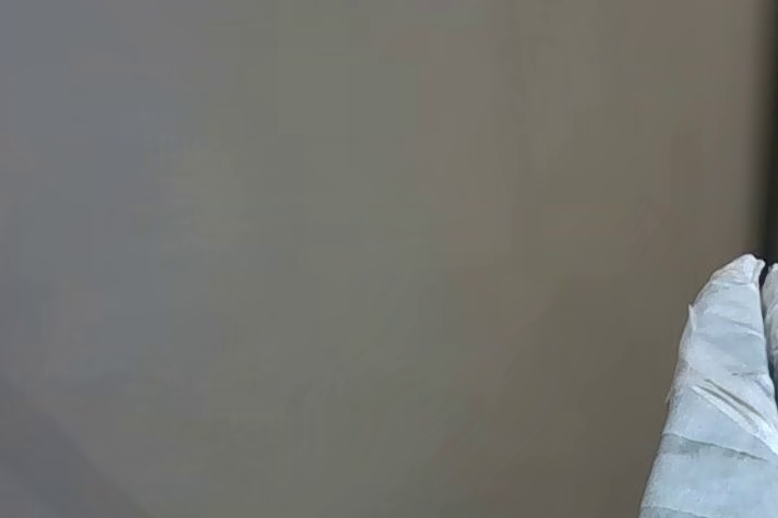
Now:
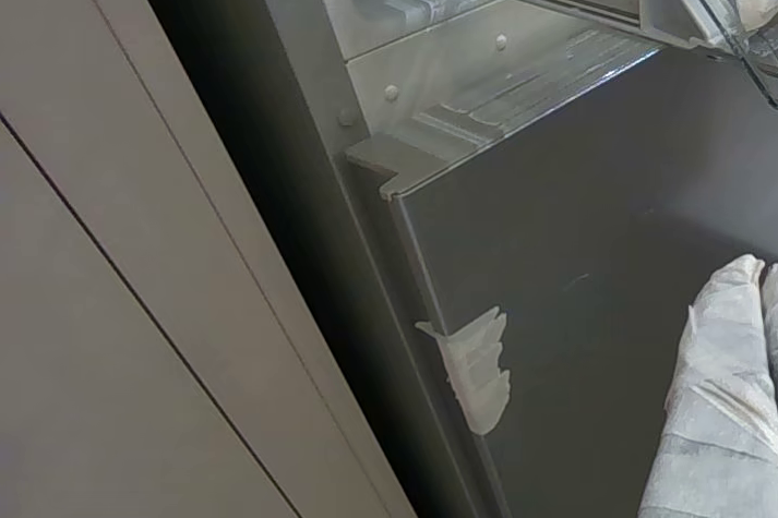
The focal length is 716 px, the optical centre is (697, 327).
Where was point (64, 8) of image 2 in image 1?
out of view
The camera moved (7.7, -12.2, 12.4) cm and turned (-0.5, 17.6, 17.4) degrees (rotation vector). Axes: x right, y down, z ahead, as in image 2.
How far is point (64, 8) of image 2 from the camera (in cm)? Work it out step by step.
Match in image 1: out of view, so can't triangulate
Depth by eye ≈ 25.5 cm
